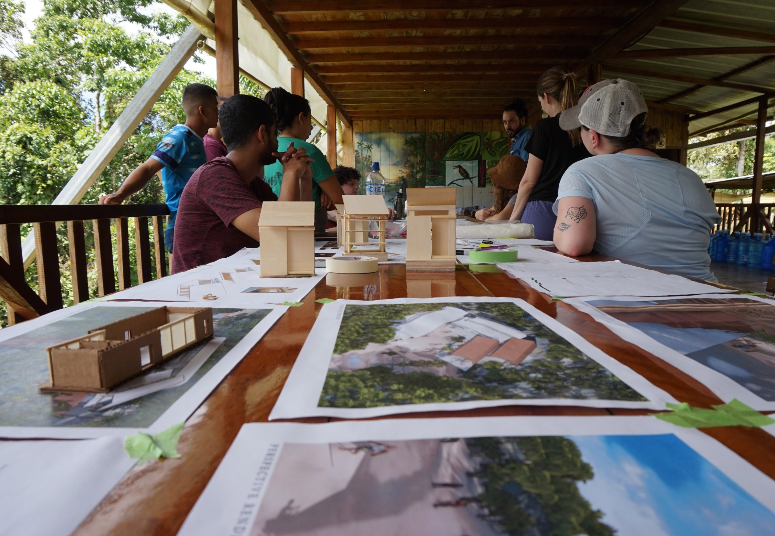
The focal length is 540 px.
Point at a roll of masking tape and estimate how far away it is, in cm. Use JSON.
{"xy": [351, 264], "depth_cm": 114.5}
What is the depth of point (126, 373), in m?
0.559
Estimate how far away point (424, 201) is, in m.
1.215
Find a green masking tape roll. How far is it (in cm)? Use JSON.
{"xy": [493, 255], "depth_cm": 131.8}
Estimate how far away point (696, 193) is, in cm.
136.2
